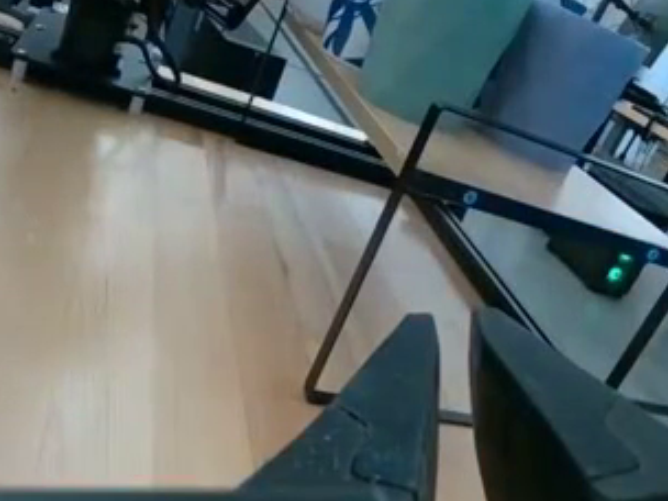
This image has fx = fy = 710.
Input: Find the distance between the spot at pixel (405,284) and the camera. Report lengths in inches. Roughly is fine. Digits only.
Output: 23
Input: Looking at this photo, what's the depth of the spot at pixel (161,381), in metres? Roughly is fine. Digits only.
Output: 0.37
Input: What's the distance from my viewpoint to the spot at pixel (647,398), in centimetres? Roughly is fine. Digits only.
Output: 263
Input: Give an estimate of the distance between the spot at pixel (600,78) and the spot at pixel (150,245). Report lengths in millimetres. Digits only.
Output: 315
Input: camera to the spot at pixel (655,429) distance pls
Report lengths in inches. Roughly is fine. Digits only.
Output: 3
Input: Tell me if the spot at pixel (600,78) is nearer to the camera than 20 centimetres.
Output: No
